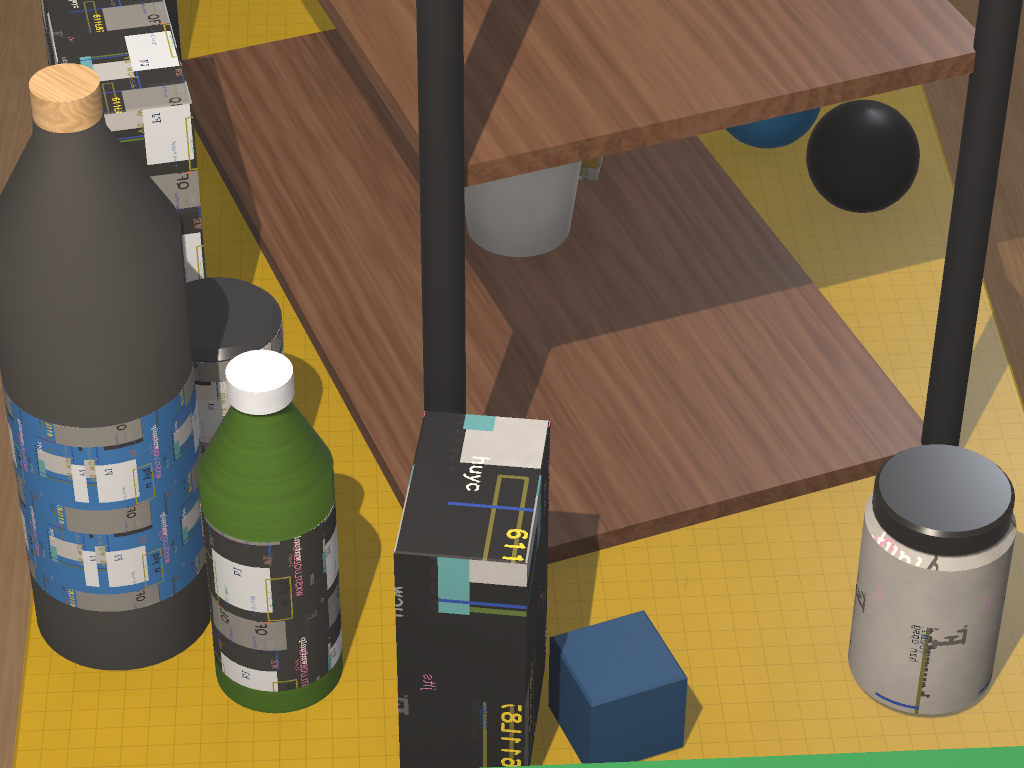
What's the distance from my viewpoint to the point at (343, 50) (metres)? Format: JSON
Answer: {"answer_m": 1.74}
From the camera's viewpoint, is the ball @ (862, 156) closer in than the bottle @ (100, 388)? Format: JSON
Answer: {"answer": false}
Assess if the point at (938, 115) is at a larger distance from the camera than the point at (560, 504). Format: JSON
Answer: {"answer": true}
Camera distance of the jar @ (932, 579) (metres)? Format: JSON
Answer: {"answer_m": 1.25}
